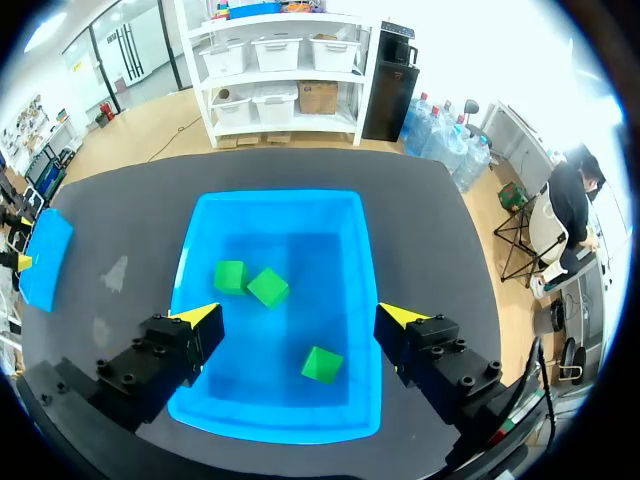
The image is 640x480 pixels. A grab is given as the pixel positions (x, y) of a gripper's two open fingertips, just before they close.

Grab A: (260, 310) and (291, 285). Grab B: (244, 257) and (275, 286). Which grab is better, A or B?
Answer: A

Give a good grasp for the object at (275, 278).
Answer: [[267, 262], [275, 325]]

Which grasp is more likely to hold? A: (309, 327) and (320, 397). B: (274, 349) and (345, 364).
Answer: A

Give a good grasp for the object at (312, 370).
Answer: [[306, 392], [328, 330]]

